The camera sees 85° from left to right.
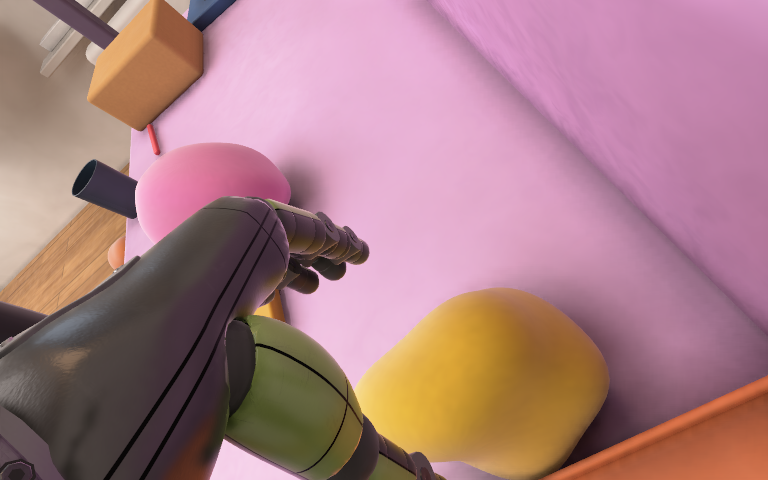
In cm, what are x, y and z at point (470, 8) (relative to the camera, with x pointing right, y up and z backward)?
(7.7, 20.5, -37.3)

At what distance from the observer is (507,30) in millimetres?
315

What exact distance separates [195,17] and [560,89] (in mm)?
974

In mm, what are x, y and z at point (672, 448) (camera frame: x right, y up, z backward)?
(171, -124, -251)

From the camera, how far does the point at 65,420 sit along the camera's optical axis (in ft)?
0.201

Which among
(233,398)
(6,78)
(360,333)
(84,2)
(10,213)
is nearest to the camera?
(233,398)

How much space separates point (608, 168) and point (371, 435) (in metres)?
0.284

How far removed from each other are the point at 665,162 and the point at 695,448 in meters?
0.167

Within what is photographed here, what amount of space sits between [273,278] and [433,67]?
45.0cm

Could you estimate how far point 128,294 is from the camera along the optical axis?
0.084 meters

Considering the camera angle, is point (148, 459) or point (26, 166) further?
point (26, 166)

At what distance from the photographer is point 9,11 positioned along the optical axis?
228.9 centimetres

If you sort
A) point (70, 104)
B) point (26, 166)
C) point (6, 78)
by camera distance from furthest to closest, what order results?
point (26, 166) → point (70, 104) → point (6, 78)

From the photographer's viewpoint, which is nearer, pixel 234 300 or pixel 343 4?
pixel 234 300

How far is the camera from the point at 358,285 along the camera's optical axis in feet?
1.435

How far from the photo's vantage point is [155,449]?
6.6 cm

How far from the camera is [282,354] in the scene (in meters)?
0.096

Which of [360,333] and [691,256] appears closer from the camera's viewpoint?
[691,256]

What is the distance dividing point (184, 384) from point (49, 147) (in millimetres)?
3658

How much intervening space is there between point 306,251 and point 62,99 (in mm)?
3353

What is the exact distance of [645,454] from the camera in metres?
0.256

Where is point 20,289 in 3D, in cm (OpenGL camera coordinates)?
(-290.8, -39.6, -337.5)

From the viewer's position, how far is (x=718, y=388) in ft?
0.832
